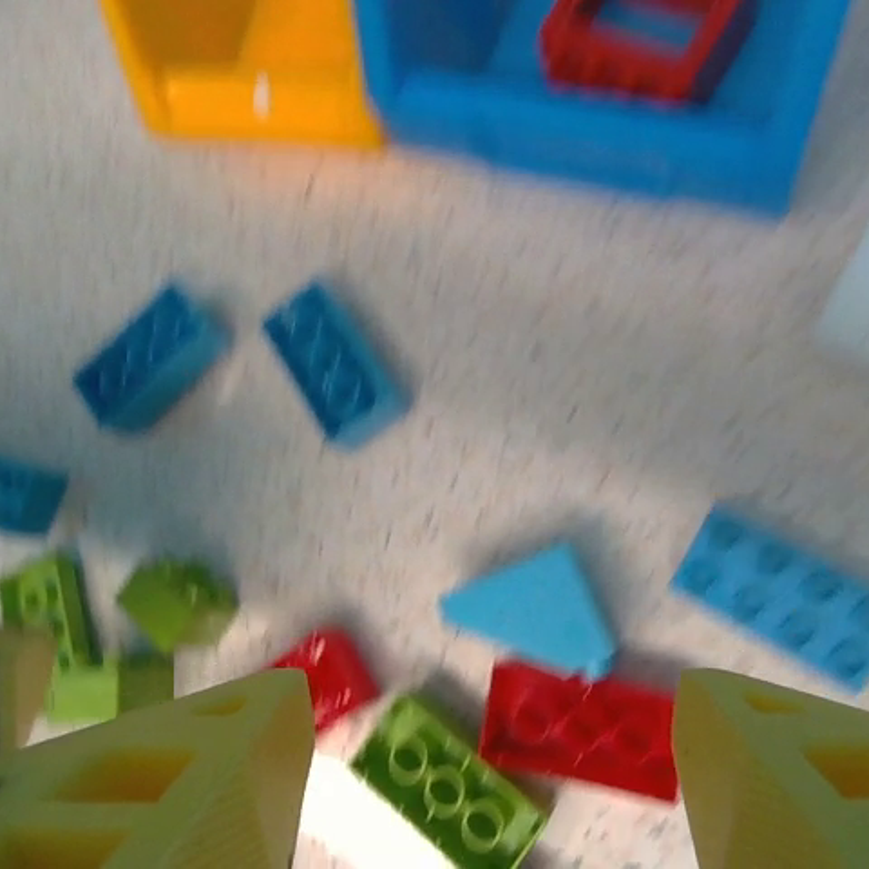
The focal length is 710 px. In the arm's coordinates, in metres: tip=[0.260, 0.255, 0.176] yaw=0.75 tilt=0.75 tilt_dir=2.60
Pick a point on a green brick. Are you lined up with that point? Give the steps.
Green brick: pixel (451, 779)
Going straight down, the gripper lands at: (596, 659)
Gap right in the picture ≈ -0.051 m
Gap up in the picture ≈ -0.039 m
Picture right, in the arm's axes = (cos(yaw), sin(yaw)) = (cos(0.75), sin(0.75)) = (0.732, 0.682)
Picture up, in the arm's axes = (-sin(yaw), cos(yaw)) = (-0.682, 0.732)
Move = gap right * picture right + gap up * picture up = -0.051 * (0.732, 0.682) + (-0.039) * (-0.682, 0.732) = (-0.011, -0.063) m
Goal = tip + move = (0.260, 0.255) + (-0.011, -0.063) = (0.249, 0.192) m
Distance to move = sqrt((-0.011)^2 + (-0.063)^2) = 0.064 m
Lined up (within 0.02 m)? 0.064 >= 0.02, so no
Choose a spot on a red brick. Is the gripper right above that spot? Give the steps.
Red brick: pixel (587, 725)
Going straight down, the gripper lands at: (596, 659)
Gap right in the picture ≈ -0.005 m
Gap up in the picture ≈ -0.020 m
Picture right, in the arm's axes = (cos(yaw), sin(yaw)) = (cos(0.75), sin(0.75)) = (0.732, 0.682)
Picture up, in the arm's axes = (-sin(yaw), cos(yaw)) = (-0.682, 0.732)
Move = gap right * picture right + gap up * picture up = -0.005 * (0.732, 0.682) + (-0.020) * (-0.682, 0.732) = (0.010, -0.018) m
Goal = tip + move = (0.260, 0.255) + (0.010, -0.018) = (0.270, 0.237) m
Distance to move = sqrt(0.010^2 + (-0.018)^2) = 0.021 m
Lined up (within 0.02 m)? 0.021 >= 0.02, so no
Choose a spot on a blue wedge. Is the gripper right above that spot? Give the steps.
Blue wedge: pixel (533, 609)
Going straight down, the gripper lands at: (596, 659)
Gap right in the picture ≈ -0.020 m
Gap up in the picture ≈ 0.016 m
Picture right, in the arm's axes = (cos(yaw), sin(yaw)) = (cos(0.75), sin(0.75)) = (0.732, 0.682)
Picture up, in the arm's axes = (-sin(yaw), cos(yaw)) = (-0.682, 0.732)
Move = gap right * picture right + gap up * picture up = -0.020 * (0.732, 0.682) + 0.016 * (-0.682, 0.732) = (-0.026, -0.002) m
Goal = tip + move = (0.260, 0.255) + (-0.026, -0.002) = (0.234, 0.253) m
Distance to move = sqrt((-0.026)^2 + (-0.002)^2) = 0.026 m
Lined up (within 0.02 m)? 0.026 >= 0.02, so no
